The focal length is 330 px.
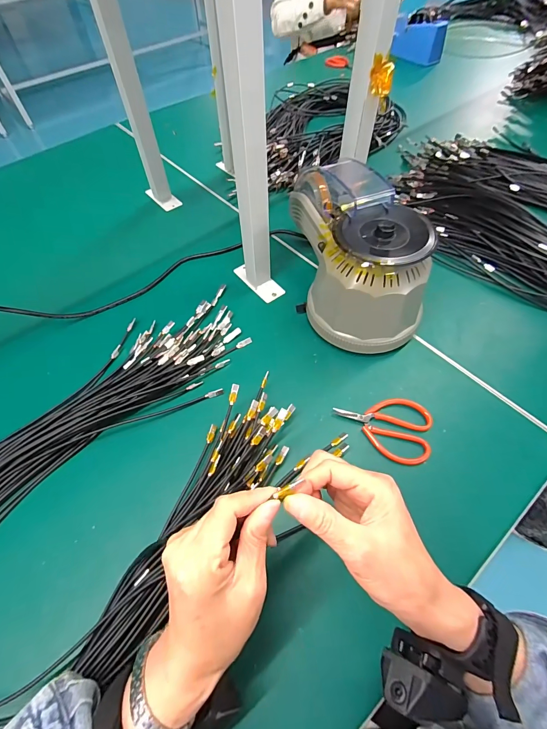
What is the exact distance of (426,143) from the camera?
0.74 metres

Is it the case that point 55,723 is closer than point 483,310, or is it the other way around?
point 55,723

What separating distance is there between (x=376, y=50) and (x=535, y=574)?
2.16m

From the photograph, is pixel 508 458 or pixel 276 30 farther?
pixel 276 30

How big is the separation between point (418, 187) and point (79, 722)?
845 mm

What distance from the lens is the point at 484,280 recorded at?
530 millimetres

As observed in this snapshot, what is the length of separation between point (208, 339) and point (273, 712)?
39.6 cm

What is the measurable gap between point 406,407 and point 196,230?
508mm

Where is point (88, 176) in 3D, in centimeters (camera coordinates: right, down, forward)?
(-43.8, -44.4, 75.3)

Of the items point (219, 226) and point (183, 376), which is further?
point (219, 226)

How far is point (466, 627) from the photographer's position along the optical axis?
0.709 ft

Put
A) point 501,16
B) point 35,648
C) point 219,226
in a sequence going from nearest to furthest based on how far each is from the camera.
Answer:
point 35,648 → point 219,226 → point 501,16

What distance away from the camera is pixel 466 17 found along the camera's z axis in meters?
1.40

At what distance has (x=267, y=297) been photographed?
1.742ft

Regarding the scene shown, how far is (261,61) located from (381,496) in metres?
0.40

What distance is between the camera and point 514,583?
1661mm

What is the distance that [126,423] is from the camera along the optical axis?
1.378 ft

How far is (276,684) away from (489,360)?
45.3cm

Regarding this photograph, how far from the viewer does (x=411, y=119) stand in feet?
3.02

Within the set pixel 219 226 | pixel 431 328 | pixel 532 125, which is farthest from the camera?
pixel 532 125

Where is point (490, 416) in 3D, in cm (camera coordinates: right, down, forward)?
(26.3, 6.3, 40.8)

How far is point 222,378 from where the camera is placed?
452 mm

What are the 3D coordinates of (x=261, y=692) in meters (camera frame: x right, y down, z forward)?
(-0.012, 0.283, 0.285)
